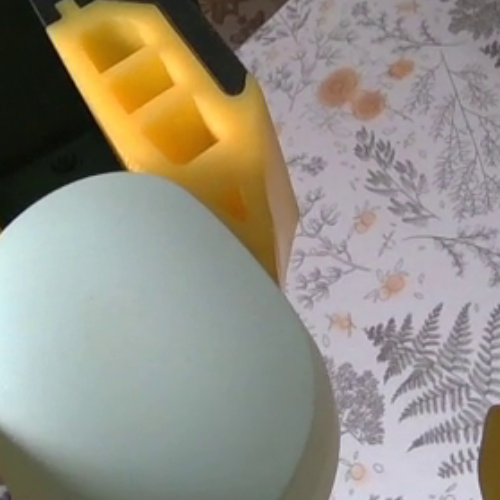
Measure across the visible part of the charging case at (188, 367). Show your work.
Physical size ≈ 4.0 cm
Edges: (2, 473), (293, 309)
Size in the image = √((293 − 2)² + (473 − 309)²) = 334 px
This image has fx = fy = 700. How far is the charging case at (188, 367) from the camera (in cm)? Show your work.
Distance = focal length × physical size / size in the image = 700 × 4.0 / 334 = 8.4 cm
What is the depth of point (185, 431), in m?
0.08
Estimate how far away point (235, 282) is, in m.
0.09
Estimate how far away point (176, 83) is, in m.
0.12
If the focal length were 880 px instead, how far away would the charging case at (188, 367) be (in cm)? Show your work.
Distance = focal length × physical size / size in the image = 880 × 4.0 / 334 = 10.5 cm
